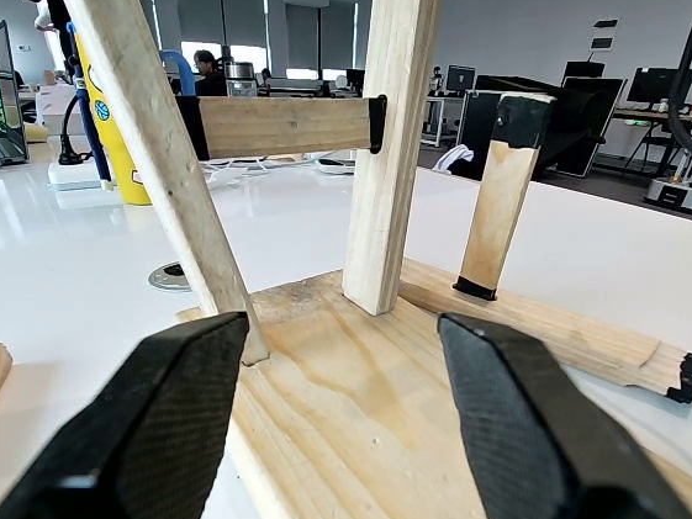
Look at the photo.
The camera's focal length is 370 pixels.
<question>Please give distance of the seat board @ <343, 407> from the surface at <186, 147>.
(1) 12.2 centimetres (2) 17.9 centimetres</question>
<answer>1</answer>
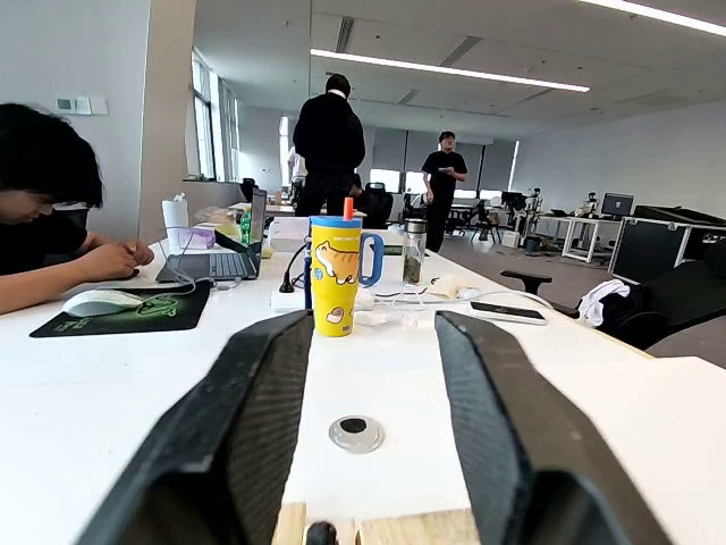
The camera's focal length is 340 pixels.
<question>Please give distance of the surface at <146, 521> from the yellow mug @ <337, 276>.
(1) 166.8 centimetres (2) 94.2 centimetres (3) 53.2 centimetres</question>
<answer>3</answer>
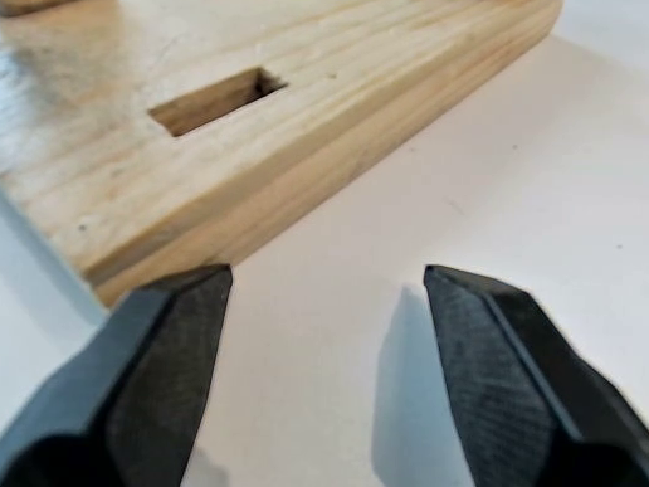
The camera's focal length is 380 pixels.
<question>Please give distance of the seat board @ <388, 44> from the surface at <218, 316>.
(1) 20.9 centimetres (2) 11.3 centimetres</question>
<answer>2</answer>
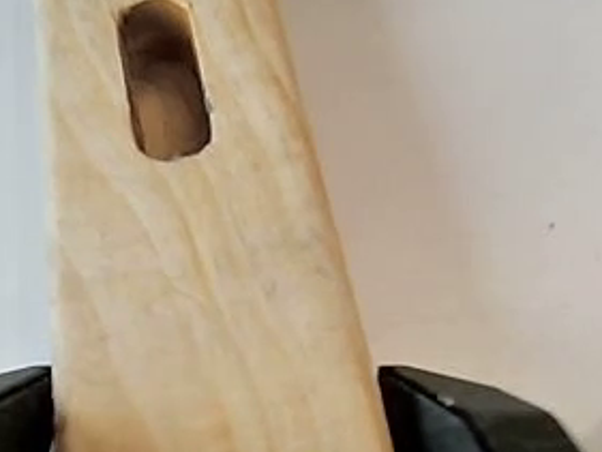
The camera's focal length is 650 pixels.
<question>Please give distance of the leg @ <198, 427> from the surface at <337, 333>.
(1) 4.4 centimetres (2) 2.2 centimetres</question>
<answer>2</answer>
